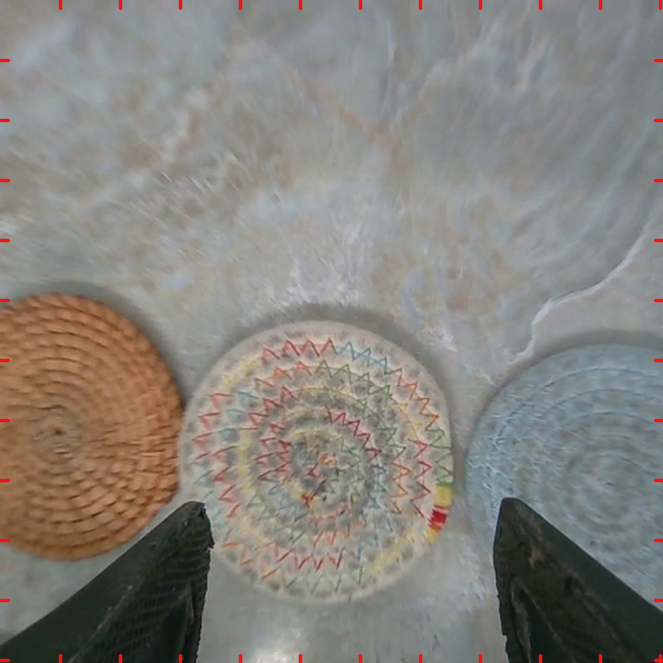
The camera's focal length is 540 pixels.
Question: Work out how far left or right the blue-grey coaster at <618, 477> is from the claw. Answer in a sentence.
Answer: My estimate is 96 mm to the right.

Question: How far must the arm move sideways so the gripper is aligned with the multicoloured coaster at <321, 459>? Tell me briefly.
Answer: Estimate: 11 mm to the left.

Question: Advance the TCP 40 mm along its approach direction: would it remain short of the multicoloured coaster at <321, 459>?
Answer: Yes.

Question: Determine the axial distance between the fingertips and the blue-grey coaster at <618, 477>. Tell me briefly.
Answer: 81 mm from the fingertips.

